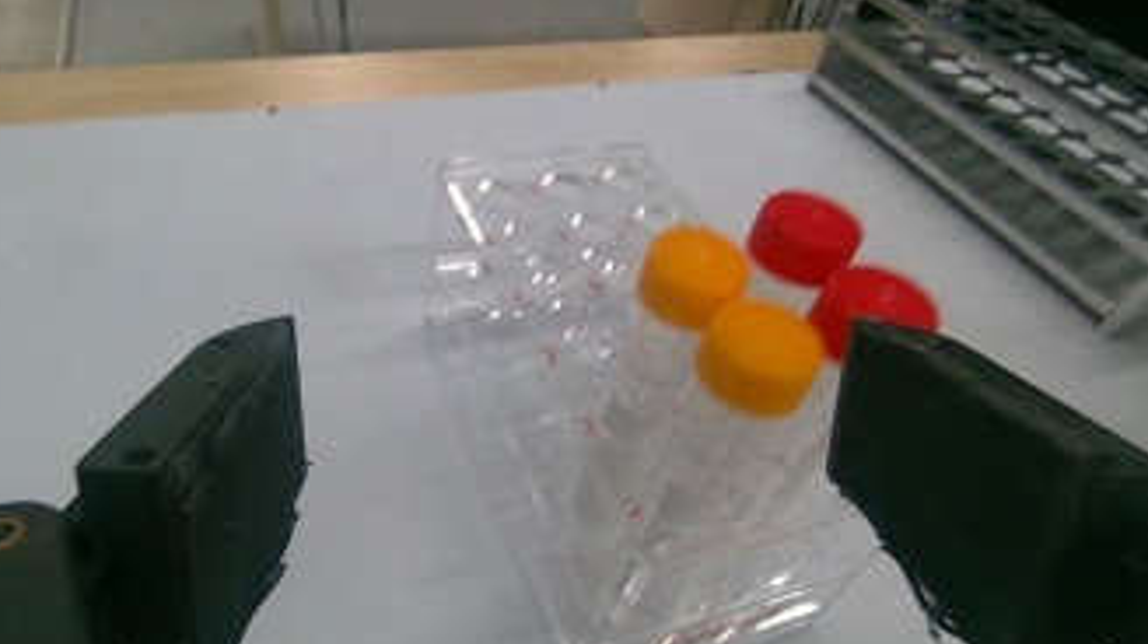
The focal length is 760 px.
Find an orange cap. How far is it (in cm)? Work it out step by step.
Position in the image: (726, 316)
Edges: (706, 329), (810, 386)
Apparent span = √((810 - 706)² + (386 - 329)²) = 119 px
Real span ≈ 2.1 cm
Distance = focal length · real span / apparent span = 760 · 2.1 / 119 = 13.4 cm
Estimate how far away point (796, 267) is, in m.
0.15
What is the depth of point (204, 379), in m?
0.08
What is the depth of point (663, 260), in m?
0.15
